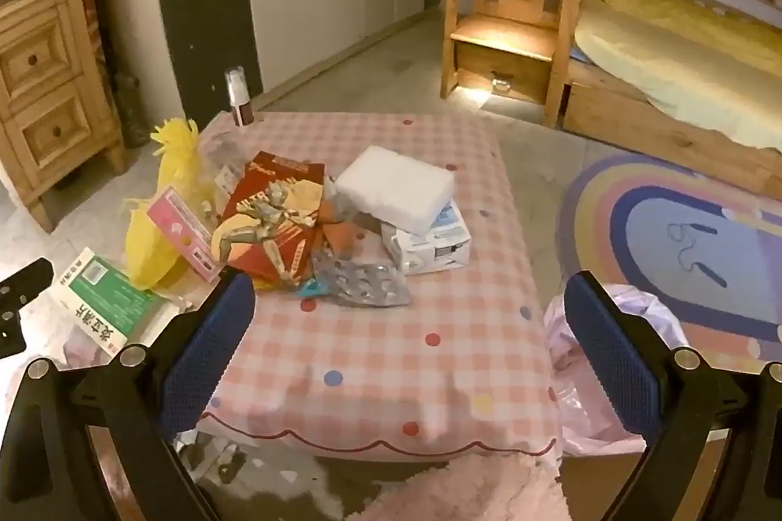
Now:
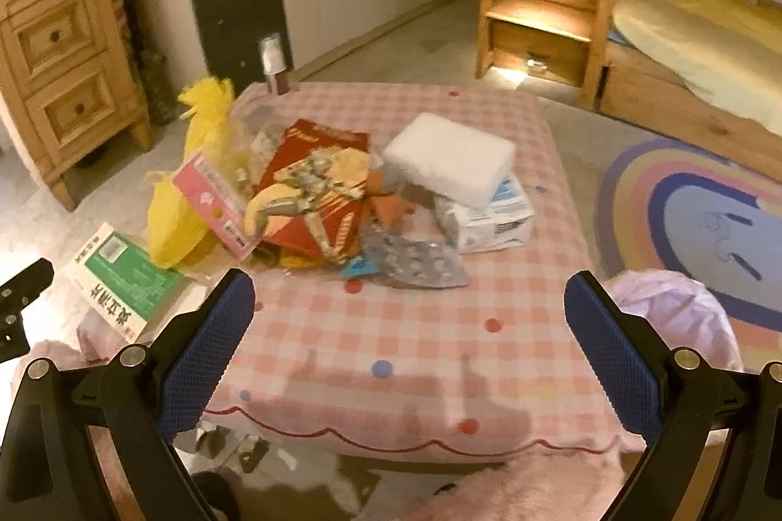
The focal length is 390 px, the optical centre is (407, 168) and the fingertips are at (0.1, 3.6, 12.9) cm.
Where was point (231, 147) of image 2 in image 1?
[198, 181]
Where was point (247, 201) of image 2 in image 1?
[213, 230]
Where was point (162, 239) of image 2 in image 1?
[139, 263]
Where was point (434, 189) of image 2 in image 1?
[380, 217]
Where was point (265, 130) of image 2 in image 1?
[228, 164]
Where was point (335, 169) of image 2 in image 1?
[290, 200]
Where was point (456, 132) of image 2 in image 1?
[400, 164]
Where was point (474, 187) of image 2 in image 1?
[415, 215]
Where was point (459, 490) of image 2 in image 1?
[409, 487]
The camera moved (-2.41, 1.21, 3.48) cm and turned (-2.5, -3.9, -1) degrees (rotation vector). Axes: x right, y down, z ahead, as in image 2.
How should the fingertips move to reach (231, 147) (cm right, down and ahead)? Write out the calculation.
Same point in image 1: (198, 181)
Lens distortion: too large to triangulate
Depth: about 29.1 cm
Right of the camera: about -14.2 cm
Down from the camera: about -1.7 cm
From the fingertips = (right, down, depth) - fingertips = (-14.2, -1.7, 29.1) - (0.1, 3.6, 12.9) = (-14.3, -5.3, 16.2) cm
Between the fingers? no
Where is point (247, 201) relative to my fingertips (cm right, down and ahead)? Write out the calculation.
Same point in image 1: (213, 230)
Lens distortion: too large to triangulate
Depth: about 29.2 cm
Right of the camera: about -12.7 cm
Down from the camera: about 2.7 cm
From the fingertips = (right, down, depth) - fingertips = (-12.7, 2.7, 29.2) - (0.1, 3.6, 12.9) = (-12.8, -0.9, 16.3) cm
Between the fingers? no
